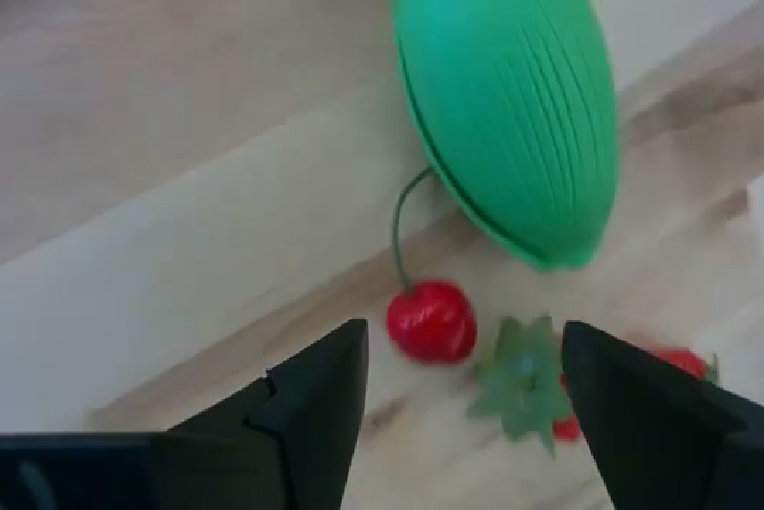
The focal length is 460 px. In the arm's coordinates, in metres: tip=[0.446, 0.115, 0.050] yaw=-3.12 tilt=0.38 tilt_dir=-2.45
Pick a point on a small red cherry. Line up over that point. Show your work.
Small red cherry: pixel (432, 322)
Going straight down, the gripper lands at: (444, 322)
Gap right in the image ≈ -0.003 m
Gap up in the image ≈ 0.000 m
Image right, in the arm's axes = (cos(yaw), sin(yaw)) = (cos(-3.12), sin(-3.12)) = (-1.000, -0.022)
Image up, in the arm's axes = (-sin(yaw), cos(yaw)) = (0.022, -1.000)
Move = gap right · image right + gap up · image up = -0.003 · (-1.000, -0.022) + 0.000 · (0.022, -1.000) = (0.003, 0.000) m
New position = tip + move = (0.446, 0.115) + (0.003, 0.000) = (0.449, 0.115) m
Length of the move = √(0.003² + 0.000²) = 0.003 m
Lined up before moving (within 0.02 m)? 0.003 < 0.02, so yes
